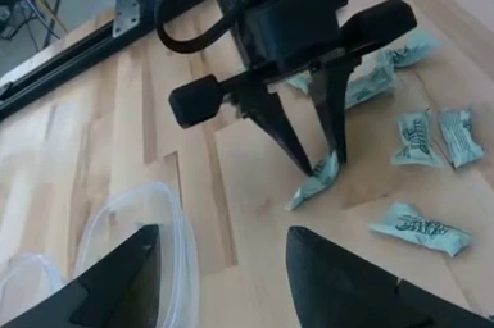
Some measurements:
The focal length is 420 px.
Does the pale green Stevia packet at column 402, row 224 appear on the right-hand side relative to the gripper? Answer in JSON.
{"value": true}
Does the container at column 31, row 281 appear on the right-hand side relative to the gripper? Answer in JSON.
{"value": false}
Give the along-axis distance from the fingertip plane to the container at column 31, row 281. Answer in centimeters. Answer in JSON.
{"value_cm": 27.6}
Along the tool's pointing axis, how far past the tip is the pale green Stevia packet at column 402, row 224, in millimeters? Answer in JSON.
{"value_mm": 146}
